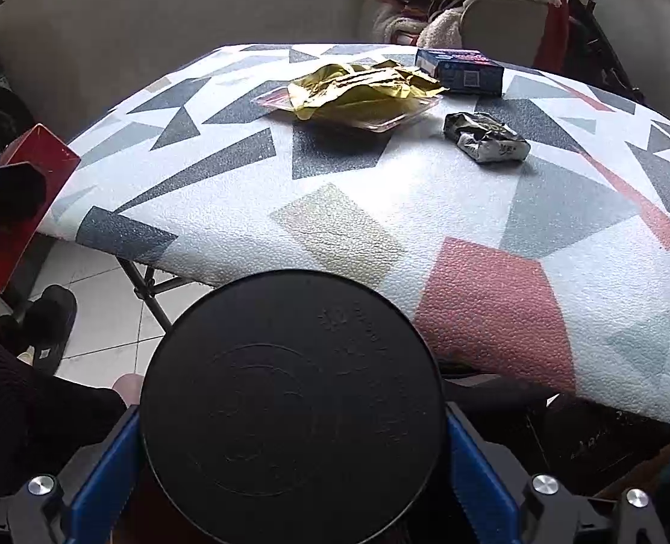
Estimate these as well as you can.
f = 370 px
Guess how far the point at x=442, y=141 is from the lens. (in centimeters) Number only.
28.2

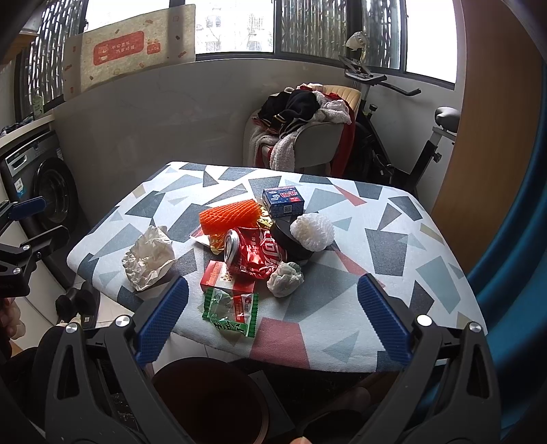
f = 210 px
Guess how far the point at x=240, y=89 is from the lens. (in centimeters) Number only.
117.6

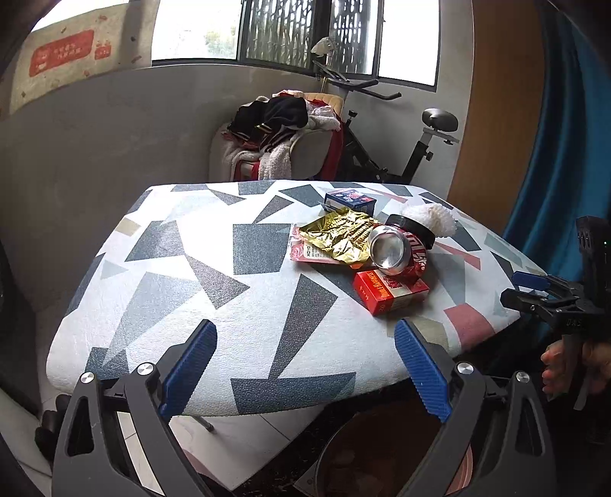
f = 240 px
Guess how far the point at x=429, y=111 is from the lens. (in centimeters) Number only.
93.6

